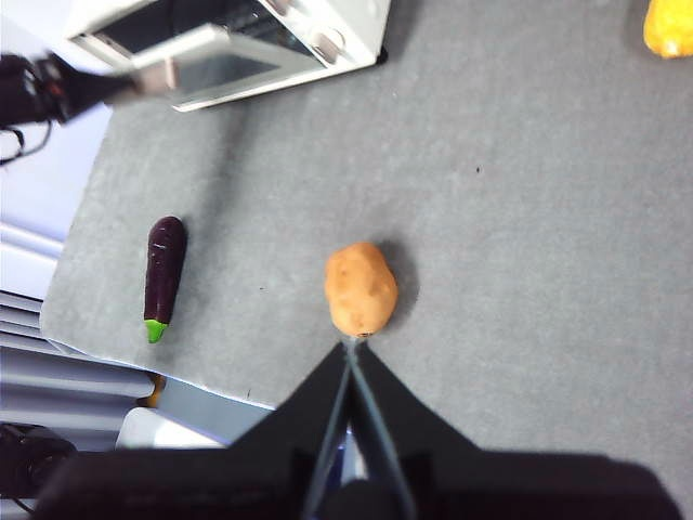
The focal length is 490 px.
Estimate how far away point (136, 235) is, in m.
0.76
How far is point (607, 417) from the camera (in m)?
0.34
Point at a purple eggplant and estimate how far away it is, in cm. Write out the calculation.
Position in the image: (166, 276)
Edge pixels: (158, 340), (170, 217)
Size in pixels = √((170 − 158)² + (340 − 217)²) = 124 px
Physical size ≈ 16.4 cm
Depth = focal length × physical size / size in pixels = 490 × 16.4 / 124 = 64.8 cm
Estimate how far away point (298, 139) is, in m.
0.61
